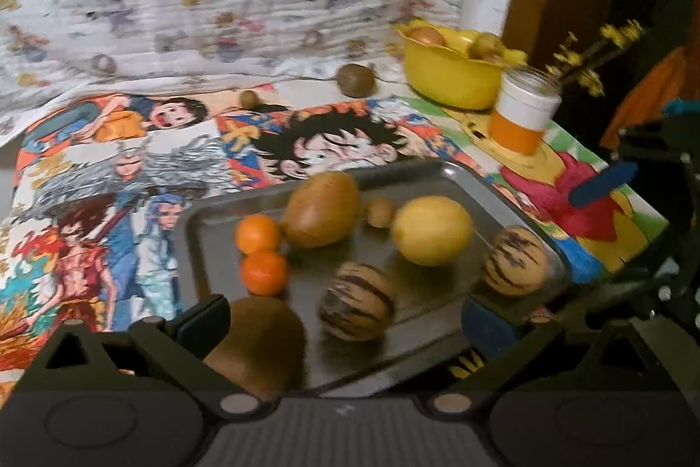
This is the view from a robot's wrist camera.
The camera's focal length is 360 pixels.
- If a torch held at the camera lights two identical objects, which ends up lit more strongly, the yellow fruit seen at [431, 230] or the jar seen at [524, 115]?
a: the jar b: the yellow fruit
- b
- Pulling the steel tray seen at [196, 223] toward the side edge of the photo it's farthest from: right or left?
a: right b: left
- a
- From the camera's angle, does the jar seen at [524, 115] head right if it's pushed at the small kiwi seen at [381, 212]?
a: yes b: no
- b
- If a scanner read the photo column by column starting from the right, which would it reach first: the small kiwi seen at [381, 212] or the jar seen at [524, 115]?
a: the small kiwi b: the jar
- b
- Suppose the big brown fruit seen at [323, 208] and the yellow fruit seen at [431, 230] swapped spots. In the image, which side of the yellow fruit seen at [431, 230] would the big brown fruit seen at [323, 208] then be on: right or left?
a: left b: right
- b
